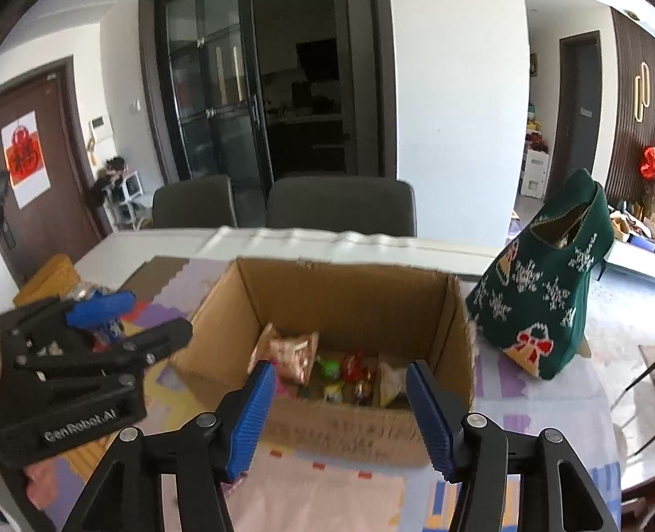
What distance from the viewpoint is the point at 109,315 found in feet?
0.507

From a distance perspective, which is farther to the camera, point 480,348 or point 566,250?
point 480,348

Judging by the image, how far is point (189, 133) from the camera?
1.576 metres

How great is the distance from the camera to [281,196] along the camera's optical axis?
2.264 feet

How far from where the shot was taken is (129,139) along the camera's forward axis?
5.076 feet

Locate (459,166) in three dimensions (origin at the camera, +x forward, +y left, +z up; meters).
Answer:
(1.133, -0.599, 0.469)

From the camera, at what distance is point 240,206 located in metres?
1.809

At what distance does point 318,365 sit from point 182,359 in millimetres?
176

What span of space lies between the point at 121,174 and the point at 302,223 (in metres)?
1.834

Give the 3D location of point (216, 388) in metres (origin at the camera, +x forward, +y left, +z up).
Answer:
(0.187, 0.085, -0.091)

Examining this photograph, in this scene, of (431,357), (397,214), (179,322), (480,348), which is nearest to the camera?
(179,322)

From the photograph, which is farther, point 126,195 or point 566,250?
point 126,195

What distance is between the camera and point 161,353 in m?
0.125

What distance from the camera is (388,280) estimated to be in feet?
0.877

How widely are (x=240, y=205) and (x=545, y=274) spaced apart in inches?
71.46

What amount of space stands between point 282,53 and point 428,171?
289.1 centimetres

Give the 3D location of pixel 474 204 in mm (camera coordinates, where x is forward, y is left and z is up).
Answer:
(1212, -706, 314)

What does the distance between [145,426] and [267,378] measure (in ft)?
1.080

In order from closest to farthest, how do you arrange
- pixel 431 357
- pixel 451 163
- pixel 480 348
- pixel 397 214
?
pixel 431 357, pixel 480 348, pixel 397 214, pixel 451 163

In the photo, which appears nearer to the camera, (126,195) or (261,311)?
(261,311)

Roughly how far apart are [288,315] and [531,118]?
13.088 ft

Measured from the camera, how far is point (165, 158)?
5.274ft

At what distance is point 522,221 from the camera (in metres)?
2.190
